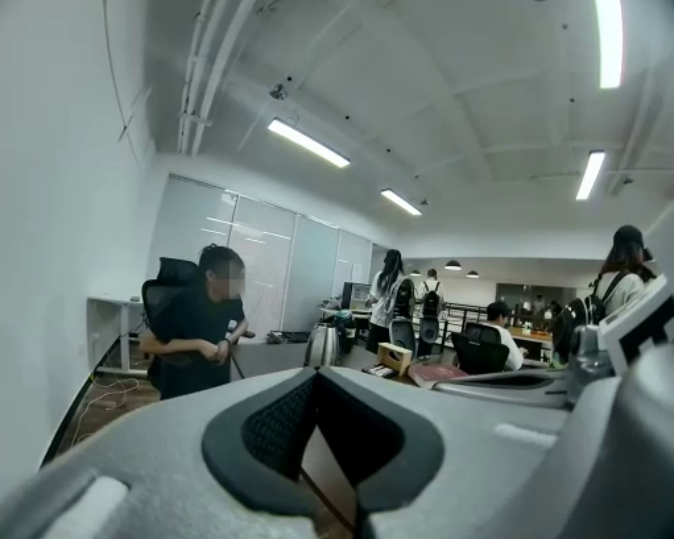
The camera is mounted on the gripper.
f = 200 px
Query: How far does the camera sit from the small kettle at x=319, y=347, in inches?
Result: I'd say 32.3 inches.
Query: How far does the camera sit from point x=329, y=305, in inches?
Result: I'd say 127.5 inches.
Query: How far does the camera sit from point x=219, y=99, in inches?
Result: I'd say 72.4 inches.
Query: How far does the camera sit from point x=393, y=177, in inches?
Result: I'd say 157.1 inches.
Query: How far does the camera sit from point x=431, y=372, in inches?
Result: I'd say 32.6 inches.
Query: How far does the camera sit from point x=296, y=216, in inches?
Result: I'd say 140.0 inches.
